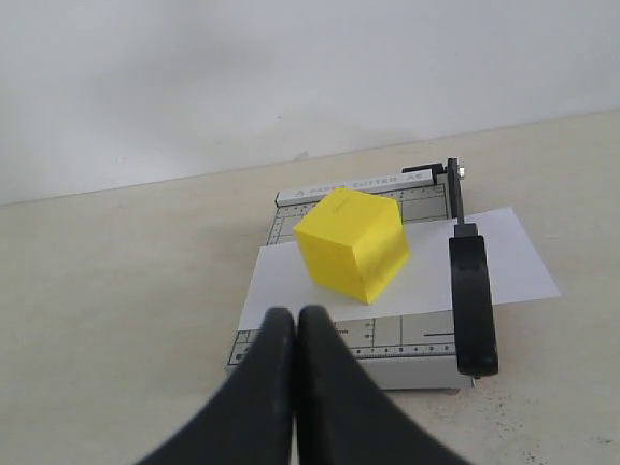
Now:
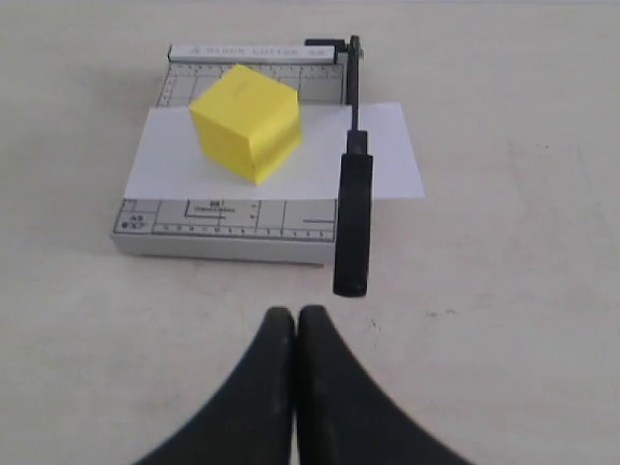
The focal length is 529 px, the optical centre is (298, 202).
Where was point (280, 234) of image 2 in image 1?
[399, 351]
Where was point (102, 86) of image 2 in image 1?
[219, 241]
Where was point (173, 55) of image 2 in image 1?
[280, 200]
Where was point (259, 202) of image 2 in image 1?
[373, 320]
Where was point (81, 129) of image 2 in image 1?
[199, 280]
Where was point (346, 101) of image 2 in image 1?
[451, 215]
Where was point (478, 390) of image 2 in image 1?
out of view
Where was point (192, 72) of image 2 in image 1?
[298, 212]
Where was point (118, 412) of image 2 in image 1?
out of view
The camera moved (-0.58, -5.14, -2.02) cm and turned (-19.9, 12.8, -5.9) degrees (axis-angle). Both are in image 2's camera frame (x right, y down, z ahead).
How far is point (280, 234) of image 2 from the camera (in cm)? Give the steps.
In image 1: (399, 351)
Lens distortion: small
Without the rotation = (399, 351) rotated by (19.9, -12.8, 5.9) degrees = (271, 165)
Parallax in y = 165 - 234 = -69 px
Pixels from centre = 165 - 202 = -37 px
Depth = (focal length * move down - pixels from centre * move ahead) / parallax = (529 * (-5.14) - (-37) * (-2.02)) / (-69) = (-2719.06 - 74.74) / (-69) = -2793.8 / (-69) = 40.5 cm
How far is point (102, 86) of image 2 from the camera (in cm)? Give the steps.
In image 1: (219, 241)
Lens distortion: small
Without the rotation = (219, 241) rotated by (19.9, -12.8, 5.9) degrees = (91, 33)
Parallax in y = 33 - 86 = -53 px
Pixels from centre = 33 - 202 = -169 px
Depth = (focal length * move down - pixels from centre * move ahead) / parallax = (529 * (-5.14) - (-169) * (-2.02)) / (-53) = (-2719.06 - 341.38) / (-53) = -3060.44 / (-53) = 57.7 cm
